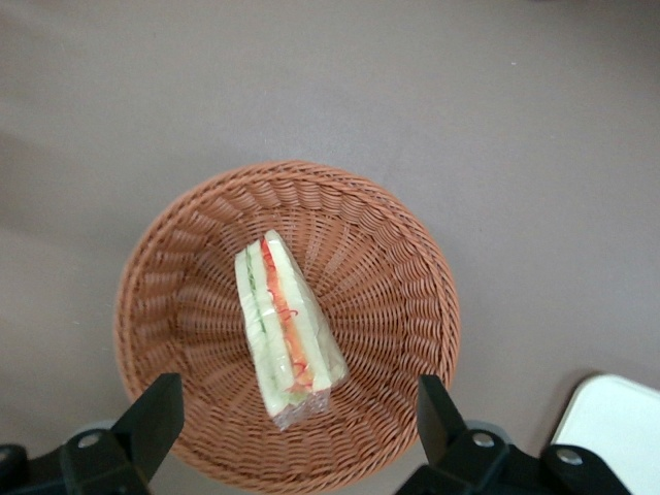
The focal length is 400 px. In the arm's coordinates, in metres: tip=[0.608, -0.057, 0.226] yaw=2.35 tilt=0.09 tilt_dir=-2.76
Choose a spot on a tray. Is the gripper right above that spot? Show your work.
Tray: pixel (614, 423)
Going straight down, the gripper lands at: (309, 308)
Error right in the image: about 0.313 m
Error up in the image: about -0.149 m
Image right, in the arm's axes = (cos(yaw), sin(yaw)) = (cos(2.35), sin(2.35)) = (-0.703, 0.711)
Image up, in the arm's axes = (-sin(yaw), cos(yaw)) = (-0.711, -0.703)
Move = error right * image right + error up * image up = 0.313 * (-0.703, 0.711) + (-0.149) * (-0.711, -0.703) = (-0.114, 0.327) m
New position = tip + move = (0.608, -0.057) + (-0.114, 0.327) = (0.494, 0.270) m
Distance to move = sqrt((-0.114)^2 + 0.327^2) = 0.346 m
Lined up (within 0.02 m)? 0.346 >= 0.02, so no
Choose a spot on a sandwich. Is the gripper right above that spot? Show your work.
Sandwich: pixel (284, 330)
Going straight down, the gripper lands at: (309, 308)
Error right in the image: about -0.018 m
Error up in the image: about -0.014 m
Image right, in the arm's axes = (cos(yaw), sin(yaw)) = (cos(2.35), sin(2.35)) = (-0.703, 0.711)
Image up, in the arm's axes = (-sin(yaw), cos(yaw)) = (-0.711, -0.703)
Move = error right * image right + error up * image up = -0.018 * (-0.703, 0.711) + (-0.014) * (-0.711, -0.703) = (0.023, -0.003) m
New position = tip + move = (0.608, -0.057) + (0.023, -0.003) = (0.631, -0.060) m
Distance to move = sqrt(0.023^2 + (-0.003)^2) = 0.023 m
Lined up (within 0.02 m)? 0.023 >= 0.02, so no
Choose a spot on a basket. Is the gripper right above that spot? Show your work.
Basket: pixel (402, 268)
Going straight down, the gripper lands at: (309, 308)
Error right in the image: about 0.086 m
Error up in the image: about 0.020 m
Image right, in the arm's axes = (cos(yaw), sin(yaw)) = (cos(2.35), sin(2.35)) = (-0.703, 0.711)
Image up, in the arm's axes = (-sin(yaw), cos(yaw)) = (-0.711, -0.703)
Move = error right * image right + error up * image up = 0.086 * (-0.703, 0.711) + 0.020 * (-0.711, -0.703) = (-0.075, 0.047) m
New position = tip + move = (0.608, -0.057) + (-0.075, 0.047) = (0.533, -0.010) m
Distance to move = sqrt((-0.075)^2 + 0.047^2) = 0.089 m
Lined up (within 0.02 m)? 0.089 >= 0.02, so no
